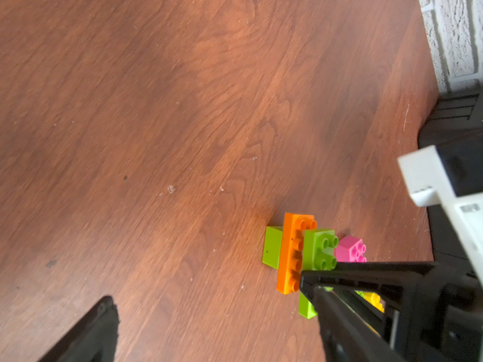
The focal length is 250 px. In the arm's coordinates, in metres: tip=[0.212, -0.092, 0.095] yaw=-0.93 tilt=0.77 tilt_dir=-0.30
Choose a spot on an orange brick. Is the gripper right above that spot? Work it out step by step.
Orange brick: pixel (291, 254)
Going straight down, the gripper lands at: (137, 237)
Gap right in the picture ≈ 0.121 m
Gap up in the picture ≈ -0.030 m
Picture right, in the arm's axes = (cos(yaw), sin(yaw)) = (cos(-0.93), sin(-0.93)) = (0.598, -0.802)
Picture up, in the arm's axes = (-sin(yaw), cos(yaw)) = (0.802, 0.598)
Move = gap right × picture right + gap up × picture up = 0.121 × (0.598, -0.802) + (-0.030) × (0.802, 0.598) = (0.048, -0.115) m
New position = tip + move = (0.212, -0.092) + (0.048, -0.115) = (0.260, -0.207) m
Distance to move = √(0.048² + (-0.115)²) = 0.125 m
Lined up (within 0.02 m)? 0.125 ≥ 0.02, so no
